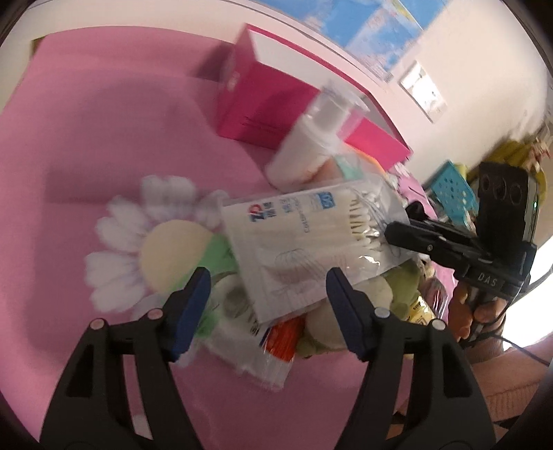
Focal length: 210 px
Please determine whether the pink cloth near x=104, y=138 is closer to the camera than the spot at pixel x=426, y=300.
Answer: yes
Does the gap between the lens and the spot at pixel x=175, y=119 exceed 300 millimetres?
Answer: no
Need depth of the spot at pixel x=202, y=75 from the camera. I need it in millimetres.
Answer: 283 millimetres, roughly.
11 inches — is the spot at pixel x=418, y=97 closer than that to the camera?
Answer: no
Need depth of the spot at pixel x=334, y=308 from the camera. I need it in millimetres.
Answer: Estimated at 96 millimetres.
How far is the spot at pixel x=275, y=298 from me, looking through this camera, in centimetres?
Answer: It's roughly 12 centimetres from the lens.
